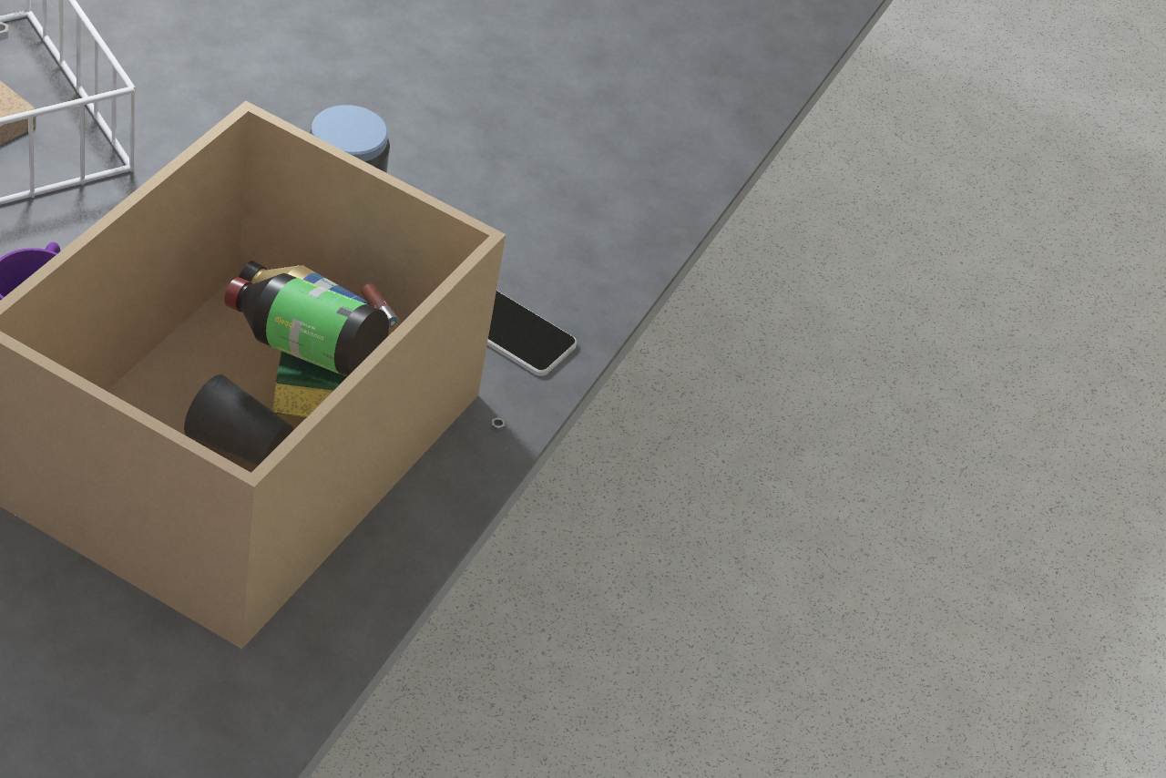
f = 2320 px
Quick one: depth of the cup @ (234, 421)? 2.18 meters
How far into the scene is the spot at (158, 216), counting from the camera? 2.18 meters
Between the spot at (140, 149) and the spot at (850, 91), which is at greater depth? the spot at (850, 91)
